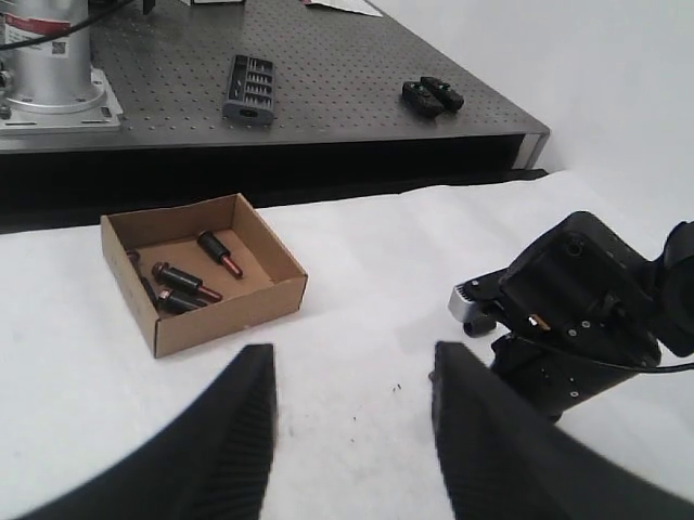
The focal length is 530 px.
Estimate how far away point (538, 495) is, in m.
0.064
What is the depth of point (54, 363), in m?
0.435
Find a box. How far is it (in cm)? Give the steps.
Pixel: (268, 293)
Endpoints: (121, 290), (277, 237)
Apparent size = √((277 − 121)² + (290 − 237)²) = 165 px
Real size ≈ 15.4 cm
Depth = focal length × real size ÷ apparent size = 530 × 15.4 ÷ 165 = 49.5 cm
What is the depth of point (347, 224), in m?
0.689
